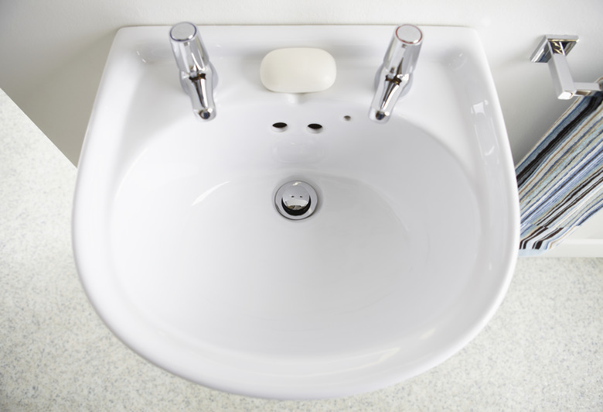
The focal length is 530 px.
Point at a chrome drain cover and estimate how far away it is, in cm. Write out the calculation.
Location: (296, 200)
Edges: (274, 200), (318, 200)
Span in the image = 318 - 274 = 44 px
Actual span: about 5.7 cm
Distance from the camera = focal length * actual span / span in the image = 530 * 5.7 / 44 = 68.7 cm
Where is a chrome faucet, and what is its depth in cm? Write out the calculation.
Location: (194, 69)
Edges: (181, 22), (209, 119)
Span in the image = sqrt((209 - 181)^2 + (119 - 22)^2) = 101 px
Actual span: about 11.0 cm
Distance from the camera = focal length * actual span / span in the image = 530 * 11.0 / 101 = 57.7 cm
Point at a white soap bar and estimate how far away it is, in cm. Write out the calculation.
Location: (298, 70)
Edges: (260, 71), (336, 69)
Span in the image = sqrt((336 - 260)^2 + (71 - 69)^2) = 76 px
Actual span: about 8.8 cm
Distance from the camera = focal length * actual span / span in the image = 530 * 8.8 / 76 = 61.4 cm
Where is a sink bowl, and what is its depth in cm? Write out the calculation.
Location: (324, 265)
Edges: (73, 212), (516, 212)
Span in the image = 516 - 73 = 443 px
Actual span: about 52.0 cm
Distance from the camera = focal length * actual span / span in the image = 530 * 52.0 / 443 = 62.2 cm
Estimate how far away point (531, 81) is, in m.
0.723
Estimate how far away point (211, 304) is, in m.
0.603
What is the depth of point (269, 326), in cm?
58.7
